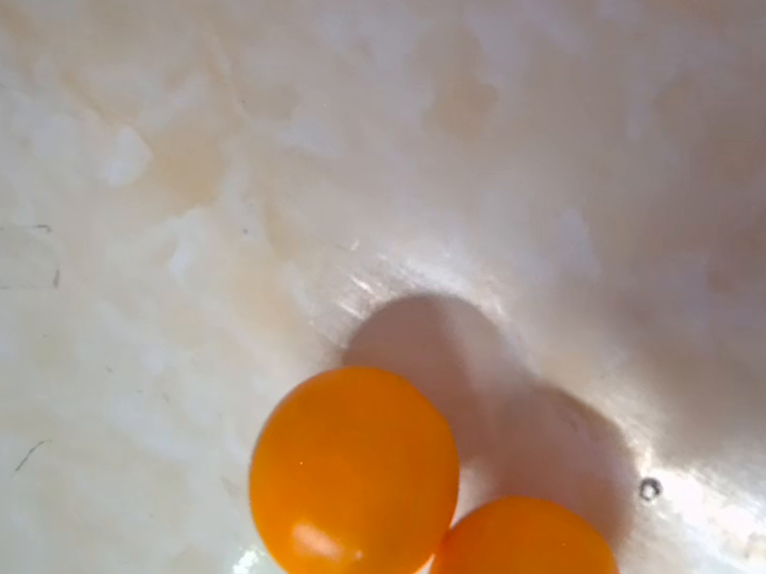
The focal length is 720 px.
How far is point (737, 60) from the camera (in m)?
0.096
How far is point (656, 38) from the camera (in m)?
0.098
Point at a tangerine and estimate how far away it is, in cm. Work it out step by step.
Position in the image: (353, 462)
Edge pixels: (250, 481), (458, 481)
Apparent span = 458 − 250 = 208 px
Real span ≈ 3.1 cm
Depth = focal length × real span ÷ apparent span = 720 × 3.1 ÷ 208 = 10.7 cm
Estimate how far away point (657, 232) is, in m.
0.106
